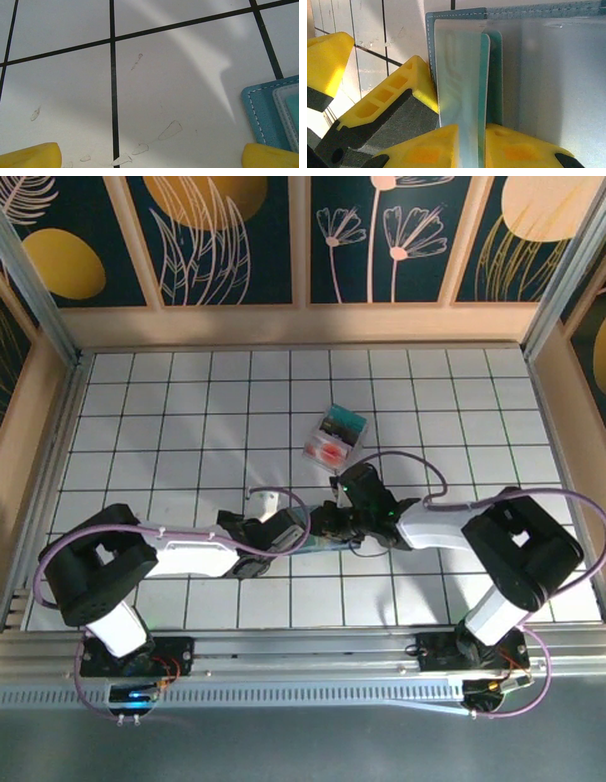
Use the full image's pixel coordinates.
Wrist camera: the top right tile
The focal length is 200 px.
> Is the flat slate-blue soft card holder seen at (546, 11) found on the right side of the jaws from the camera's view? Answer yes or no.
yes
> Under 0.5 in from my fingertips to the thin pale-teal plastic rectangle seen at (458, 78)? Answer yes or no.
no
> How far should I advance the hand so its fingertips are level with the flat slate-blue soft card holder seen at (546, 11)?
1 cm
